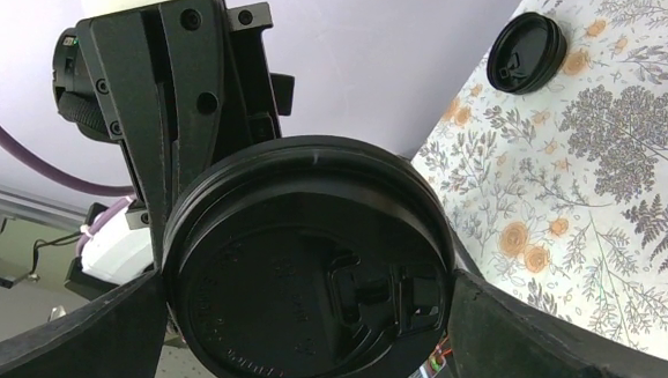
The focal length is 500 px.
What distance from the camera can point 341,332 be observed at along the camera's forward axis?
5.70 inches

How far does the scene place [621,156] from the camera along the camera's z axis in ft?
1.561

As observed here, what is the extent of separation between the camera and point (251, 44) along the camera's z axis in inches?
8.74

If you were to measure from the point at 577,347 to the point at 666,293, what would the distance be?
0.384 meters

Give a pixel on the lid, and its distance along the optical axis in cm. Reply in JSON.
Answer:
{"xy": [310, 269], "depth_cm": 13.6}

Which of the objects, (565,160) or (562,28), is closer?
(565,160)

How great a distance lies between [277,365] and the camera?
0.488 ft

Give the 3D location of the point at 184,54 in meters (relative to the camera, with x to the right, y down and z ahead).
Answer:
(-0.057, -0.051, 0.189)

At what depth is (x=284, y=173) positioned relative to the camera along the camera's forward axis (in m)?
0.130

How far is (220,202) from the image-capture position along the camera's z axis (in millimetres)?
131

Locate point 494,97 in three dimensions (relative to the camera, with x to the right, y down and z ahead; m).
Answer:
(0.206, -0.118, 0.667)

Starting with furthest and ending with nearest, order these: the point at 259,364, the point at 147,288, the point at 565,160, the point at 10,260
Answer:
the point at 10,260 → the point at 565,160 → the point at 259,364 → the point at 147,288

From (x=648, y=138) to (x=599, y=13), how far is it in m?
0.176

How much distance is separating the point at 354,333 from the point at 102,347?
0.236 feet

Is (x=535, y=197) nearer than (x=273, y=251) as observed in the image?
No

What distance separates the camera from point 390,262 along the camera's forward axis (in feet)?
0.443

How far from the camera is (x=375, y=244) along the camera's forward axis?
0.433 feet

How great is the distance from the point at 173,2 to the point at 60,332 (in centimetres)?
13.8
